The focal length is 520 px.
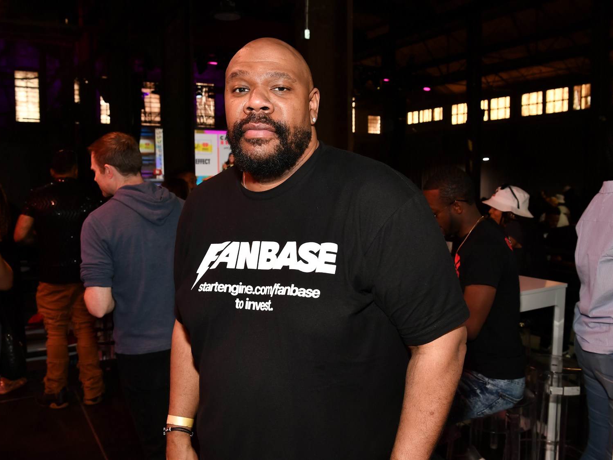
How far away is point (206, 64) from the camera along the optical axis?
1155 cm

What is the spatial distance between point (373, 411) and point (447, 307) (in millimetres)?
285

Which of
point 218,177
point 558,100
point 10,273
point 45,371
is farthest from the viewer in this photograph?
point 558,100

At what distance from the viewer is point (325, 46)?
3057mm

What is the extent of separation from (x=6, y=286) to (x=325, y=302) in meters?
1.95

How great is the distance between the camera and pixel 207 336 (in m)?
1.24

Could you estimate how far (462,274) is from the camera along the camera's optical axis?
2242mm

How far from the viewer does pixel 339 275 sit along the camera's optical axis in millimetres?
1109

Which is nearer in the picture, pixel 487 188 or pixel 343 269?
pixel 343 269

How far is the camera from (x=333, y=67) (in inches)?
121

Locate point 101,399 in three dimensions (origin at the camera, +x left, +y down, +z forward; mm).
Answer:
(1492, 1235, 3786)

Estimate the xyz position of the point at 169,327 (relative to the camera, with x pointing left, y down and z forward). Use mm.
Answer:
(605, 428, 2299)

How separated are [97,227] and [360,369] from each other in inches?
59.9

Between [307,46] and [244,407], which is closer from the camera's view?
[244,407]

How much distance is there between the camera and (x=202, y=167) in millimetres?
11486

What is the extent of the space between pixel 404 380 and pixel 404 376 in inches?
0.4

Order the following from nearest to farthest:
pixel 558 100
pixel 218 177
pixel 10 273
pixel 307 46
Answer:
pixel 218 177 < pixel 10 273 < pixel 307 46 < pixel 558 100

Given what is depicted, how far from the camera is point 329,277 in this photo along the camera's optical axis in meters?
1.11

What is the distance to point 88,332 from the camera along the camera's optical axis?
143 inches

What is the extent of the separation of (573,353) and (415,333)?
4313 mm

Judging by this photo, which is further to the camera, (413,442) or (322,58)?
(322,58)

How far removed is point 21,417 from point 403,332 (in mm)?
3390

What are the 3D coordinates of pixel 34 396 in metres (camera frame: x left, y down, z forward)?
(2.03, 1.25, 3.88)
